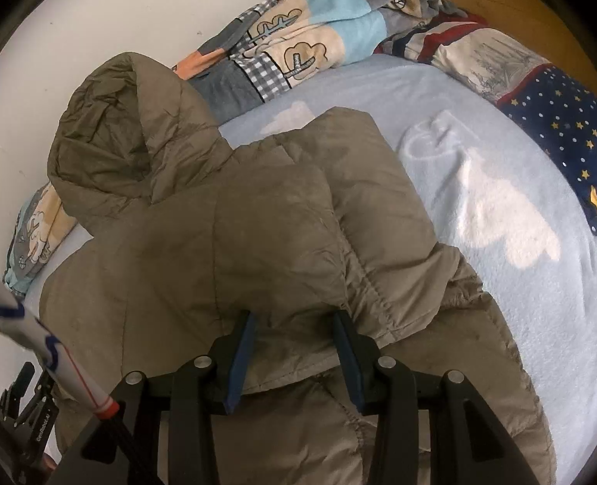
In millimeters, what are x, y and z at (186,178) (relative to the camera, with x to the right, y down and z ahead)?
(-129, -75, 248)

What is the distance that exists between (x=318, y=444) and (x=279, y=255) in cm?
10.2

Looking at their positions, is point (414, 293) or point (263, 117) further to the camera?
point (263, 117)

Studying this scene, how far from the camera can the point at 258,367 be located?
0.105 metres

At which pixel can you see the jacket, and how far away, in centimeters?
(238, 239), 12.7 centimeters

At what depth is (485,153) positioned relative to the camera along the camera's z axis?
0.633ft

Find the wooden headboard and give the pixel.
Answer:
(529, 10)

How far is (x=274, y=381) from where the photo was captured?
104 mm

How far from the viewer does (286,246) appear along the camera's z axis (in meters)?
0.118

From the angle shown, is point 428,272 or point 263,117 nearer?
point 428,272

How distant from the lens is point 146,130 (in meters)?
0.209

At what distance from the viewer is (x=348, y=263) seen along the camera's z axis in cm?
12.3

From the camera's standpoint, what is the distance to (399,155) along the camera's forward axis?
0.720 feet

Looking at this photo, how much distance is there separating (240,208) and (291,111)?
0.284 meters

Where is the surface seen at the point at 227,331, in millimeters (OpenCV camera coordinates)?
(-37, 46, 114)

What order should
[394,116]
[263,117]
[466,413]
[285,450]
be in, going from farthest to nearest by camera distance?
[263,117]
[394,116]
[285,450]
[466,413]

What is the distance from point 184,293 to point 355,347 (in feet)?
0.320

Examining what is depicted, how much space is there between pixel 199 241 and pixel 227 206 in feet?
0.090

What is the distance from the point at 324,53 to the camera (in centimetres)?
33.0
